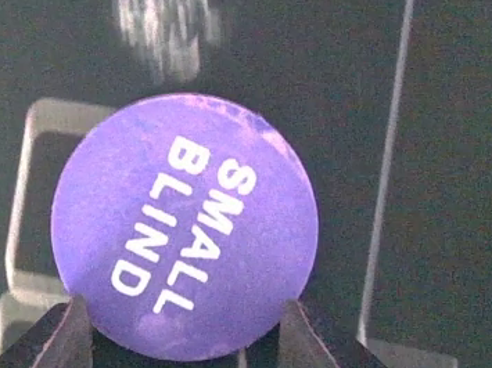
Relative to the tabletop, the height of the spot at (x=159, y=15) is 0 cm.
